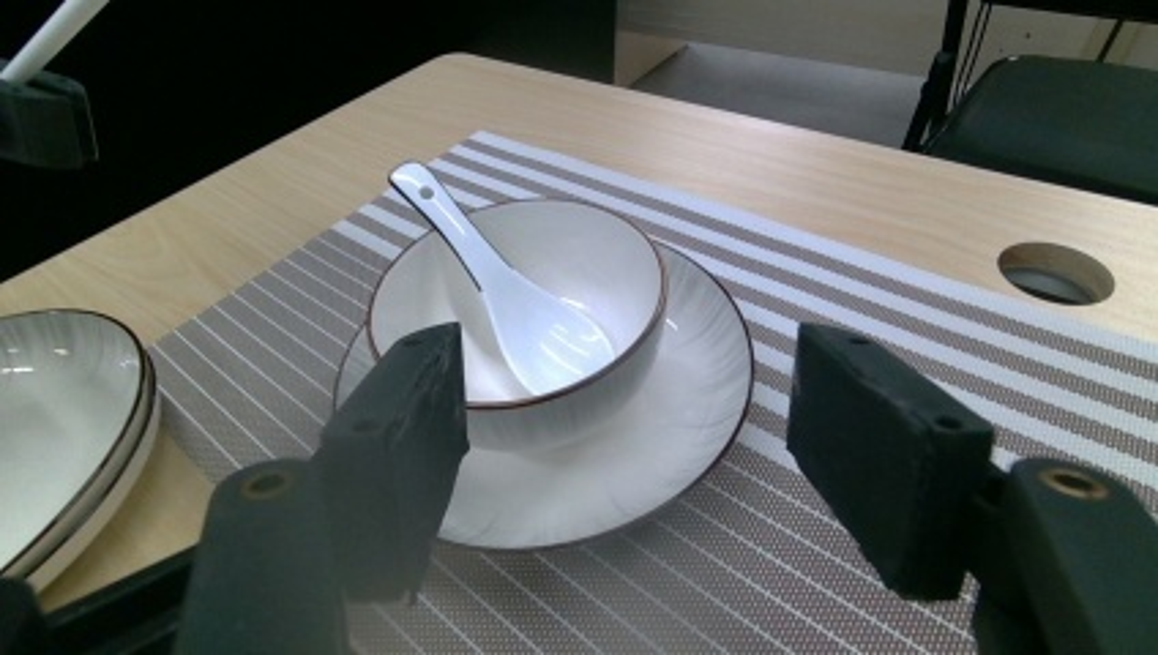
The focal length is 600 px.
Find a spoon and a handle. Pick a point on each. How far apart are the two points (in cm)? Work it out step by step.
Spoon: at (553, 342), depth ≈ 25.2 cm
Handle: at (416, 184), depth ≈ 26.0 cm
Offset across the image ≈ 9.2 cm
Depth offset = 26.0 - 25.2 = 0.8 cm
Total distance = √(offset across the image² + depth offset²) = √(9.2² + 0.8²) = 9.2 cm
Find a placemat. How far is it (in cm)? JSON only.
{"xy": [738, 577], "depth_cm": 21.6}
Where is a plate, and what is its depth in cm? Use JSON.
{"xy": [542, 498], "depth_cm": 23.6}
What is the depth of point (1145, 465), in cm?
22.8
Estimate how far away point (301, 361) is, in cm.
31.8
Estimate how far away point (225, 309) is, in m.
0.36
